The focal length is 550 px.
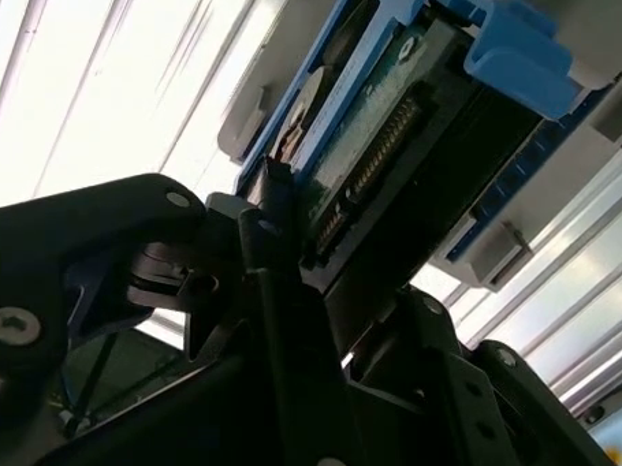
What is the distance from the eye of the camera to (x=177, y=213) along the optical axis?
0.344ft

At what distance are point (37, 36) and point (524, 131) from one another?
0.950ft

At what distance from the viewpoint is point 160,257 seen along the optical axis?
0.344ft

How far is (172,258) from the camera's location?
4.16 inches

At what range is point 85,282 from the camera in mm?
92

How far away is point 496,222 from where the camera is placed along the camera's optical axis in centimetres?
35.0

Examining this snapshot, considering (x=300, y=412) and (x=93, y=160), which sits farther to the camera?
(x=93, y=160)

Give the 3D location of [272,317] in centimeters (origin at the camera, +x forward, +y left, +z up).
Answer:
(8.6, 0.6, -1.3)

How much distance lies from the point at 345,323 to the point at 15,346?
0.078 m

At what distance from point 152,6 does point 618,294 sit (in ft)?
1.182

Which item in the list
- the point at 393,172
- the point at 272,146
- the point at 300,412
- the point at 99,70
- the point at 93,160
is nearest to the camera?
the point at 300,412

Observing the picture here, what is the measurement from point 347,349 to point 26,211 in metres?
0.076

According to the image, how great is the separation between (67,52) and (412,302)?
0.269 m

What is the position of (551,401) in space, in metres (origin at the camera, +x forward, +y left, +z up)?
(0.112, -0.049, -0.035)

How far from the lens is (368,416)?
87 millimetres

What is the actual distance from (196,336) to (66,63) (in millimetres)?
261

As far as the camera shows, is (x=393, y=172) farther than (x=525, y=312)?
No

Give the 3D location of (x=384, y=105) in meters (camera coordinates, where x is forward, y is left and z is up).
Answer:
(0.119, -0.016, 0.027)

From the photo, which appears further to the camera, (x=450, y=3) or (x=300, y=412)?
(x=450, y=3)

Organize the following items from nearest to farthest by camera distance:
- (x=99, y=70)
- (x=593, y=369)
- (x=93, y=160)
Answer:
(x=99, y=70) → (x=93, y=160) → (x=593, y=369)

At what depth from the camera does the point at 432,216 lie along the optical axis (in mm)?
116

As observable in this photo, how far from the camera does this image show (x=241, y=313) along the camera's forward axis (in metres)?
0.094

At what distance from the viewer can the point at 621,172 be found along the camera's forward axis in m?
0.345
